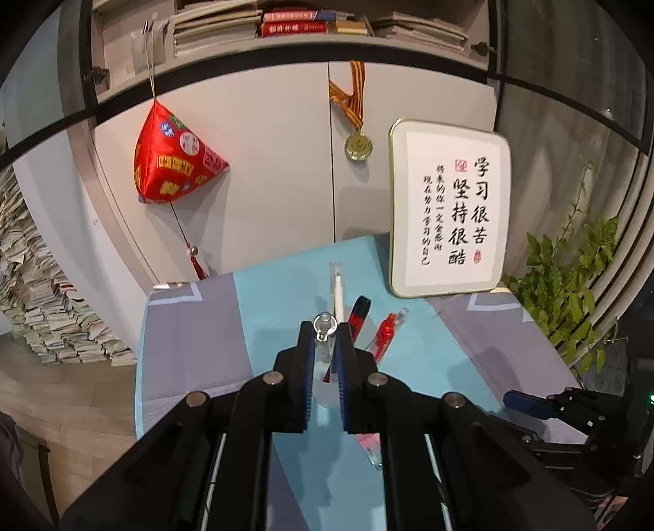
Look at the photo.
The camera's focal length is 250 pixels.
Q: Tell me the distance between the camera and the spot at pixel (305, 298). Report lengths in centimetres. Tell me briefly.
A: Close to 35.1 cm.
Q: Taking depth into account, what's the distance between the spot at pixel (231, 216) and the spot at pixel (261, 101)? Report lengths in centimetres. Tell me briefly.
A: Somewhere around 26.9 cm.
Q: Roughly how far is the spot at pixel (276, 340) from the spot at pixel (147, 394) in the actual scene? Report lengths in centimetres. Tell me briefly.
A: roughly 19.9 cm
